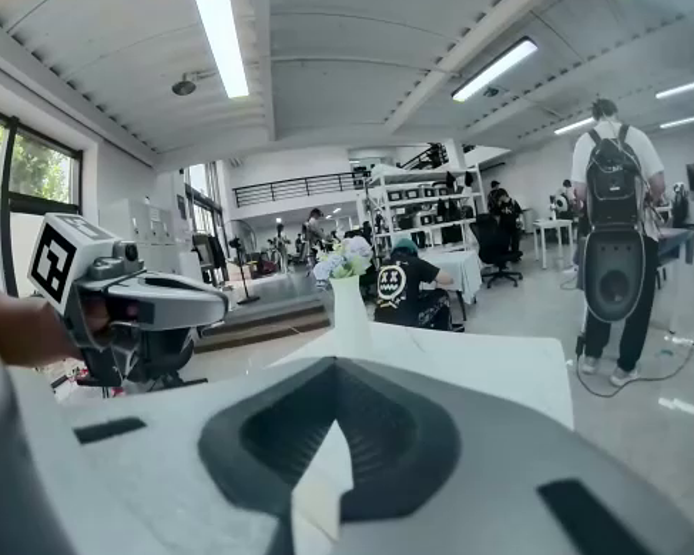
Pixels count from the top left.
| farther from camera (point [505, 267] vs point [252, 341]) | point [505, 267] |
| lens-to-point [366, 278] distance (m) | 3.1 |
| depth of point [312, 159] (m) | 3.9 |
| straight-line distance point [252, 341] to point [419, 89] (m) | 3.9 |
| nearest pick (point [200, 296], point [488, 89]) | point [200, 296] |
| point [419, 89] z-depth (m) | 2.1 |
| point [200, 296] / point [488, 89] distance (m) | 3.3 |
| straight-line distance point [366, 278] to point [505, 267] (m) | 2.3 |
